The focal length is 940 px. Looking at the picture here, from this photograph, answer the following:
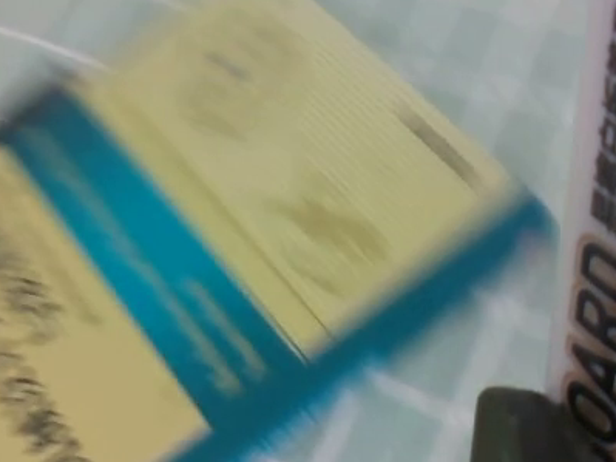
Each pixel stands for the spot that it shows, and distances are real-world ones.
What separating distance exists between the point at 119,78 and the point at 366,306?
193 mm

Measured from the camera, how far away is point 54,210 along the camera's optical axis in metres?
0.455

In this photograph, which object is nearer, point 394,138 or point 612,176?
point 612,176

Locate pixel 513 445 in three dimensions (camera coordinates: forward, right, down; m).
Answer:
(0.092, 0.020, 0.021)

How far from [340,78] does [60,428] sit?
0.214 metres

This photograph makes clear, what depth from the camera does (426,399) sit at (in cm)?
38.3

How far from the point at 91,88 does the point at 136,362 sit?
0.169m

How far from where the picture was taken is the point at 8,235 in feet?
1.479

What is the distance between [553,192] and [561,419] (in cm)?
32.4

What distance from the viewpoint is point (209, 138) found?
1.521 ft

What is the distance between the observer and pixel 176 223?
0.440m

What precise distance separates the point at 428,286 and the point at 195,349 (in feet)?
0.342

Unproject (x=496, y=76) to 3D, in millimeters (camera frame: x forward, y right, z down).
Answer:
(454, 89, -73)

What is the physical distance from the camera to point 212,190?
447 millimetres

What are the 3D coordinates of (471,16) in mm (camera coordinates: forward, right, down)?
(477, 81, -106)

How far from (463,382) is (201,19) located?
0.808 feet

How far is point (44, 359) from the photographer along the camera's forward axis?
1.343 feet

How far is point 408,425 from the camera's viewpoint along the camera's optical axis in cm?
37.8

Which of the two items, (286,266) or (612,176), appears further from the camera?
(286,266)

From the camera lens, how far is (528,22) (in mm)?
467

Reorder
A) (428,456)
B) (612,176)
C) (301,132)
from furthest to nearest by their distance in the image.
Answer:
(301,132) > (428,456) > (612,176)

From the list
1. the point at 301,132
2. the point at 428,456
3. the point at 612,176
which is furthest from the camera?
the point at 301,132
